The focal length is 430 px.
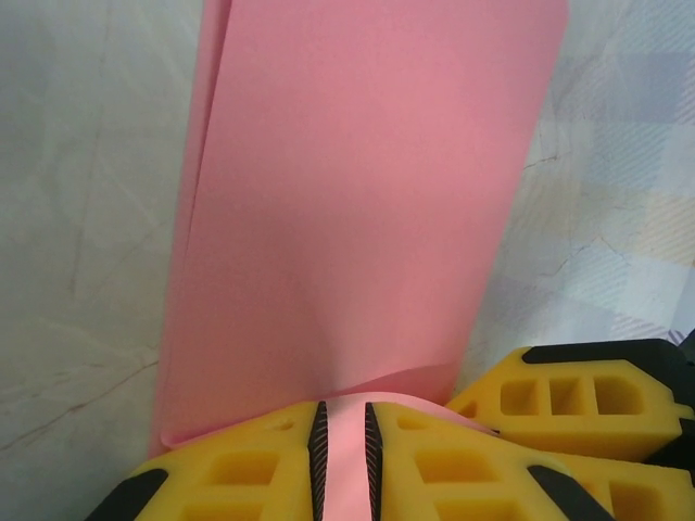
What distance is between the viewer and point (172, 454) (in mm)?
67

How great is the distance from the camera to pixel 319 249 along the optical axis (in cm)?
8.1

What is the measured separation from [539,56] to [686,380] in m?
0.09

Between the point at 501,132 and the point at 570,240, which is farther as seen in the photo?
the point at 570,240

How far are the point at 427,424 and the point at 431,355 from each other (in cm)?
4.7

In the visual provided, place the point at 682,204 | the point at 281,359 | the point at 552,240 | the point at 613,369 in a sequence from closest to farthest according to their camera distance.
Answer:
the point at 281,359, the point at 613,369, the point at 552,240, the point at 682,204

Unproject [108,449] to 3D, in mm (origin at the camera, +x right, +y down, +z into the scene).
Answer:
(-35, 28, 63)

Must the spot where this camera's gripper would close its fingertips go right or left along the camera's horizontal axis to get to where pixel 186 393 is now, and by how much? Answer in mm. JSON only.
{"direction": "left", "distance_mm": 26}

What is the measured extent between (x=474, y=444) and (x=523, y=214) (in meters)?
0.09

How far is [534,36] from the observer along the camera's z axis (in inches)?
4.51

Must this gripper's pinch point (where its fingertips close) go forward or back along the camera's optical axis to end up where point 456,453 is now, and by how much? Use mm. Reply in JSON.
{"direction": "back", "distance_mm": 24}

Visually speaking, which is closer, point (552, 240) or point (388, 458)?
point (388, 458)

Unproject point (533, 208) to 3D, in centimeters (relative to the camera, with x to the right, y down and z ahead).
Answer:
(6.5, -1.8, 14.4)

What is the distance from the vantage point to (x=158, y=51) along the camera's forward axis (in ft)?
0.17

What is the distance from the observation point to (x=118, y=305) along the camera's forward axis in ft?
0.19

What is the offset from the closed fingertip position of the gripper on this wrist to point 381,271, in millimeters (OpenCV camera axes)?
(8, -33, 3)

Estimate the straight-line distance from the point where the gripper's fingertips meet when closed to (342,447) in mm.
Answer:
14

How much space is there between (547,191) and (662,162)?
16.7 centimetres

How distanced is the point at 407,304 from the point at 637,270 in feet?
0.87

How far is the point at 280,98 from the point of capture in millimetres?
67

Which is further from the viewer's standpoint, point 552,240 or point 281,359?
point 552,240

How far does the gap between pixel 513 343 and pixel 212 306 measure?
5.21 inches

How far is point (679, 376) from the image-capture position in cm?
10.5

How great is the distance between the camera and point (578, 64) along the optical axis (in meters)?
0.14

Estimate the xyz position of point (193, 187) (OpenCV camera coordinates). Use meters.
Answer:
(-0.021, -0.011, 0.061)

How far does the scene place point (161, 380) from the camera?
2.58 inches

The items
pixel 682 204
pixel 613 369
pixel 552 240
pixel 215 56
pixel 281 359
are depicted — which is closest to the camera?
pixel 215 56
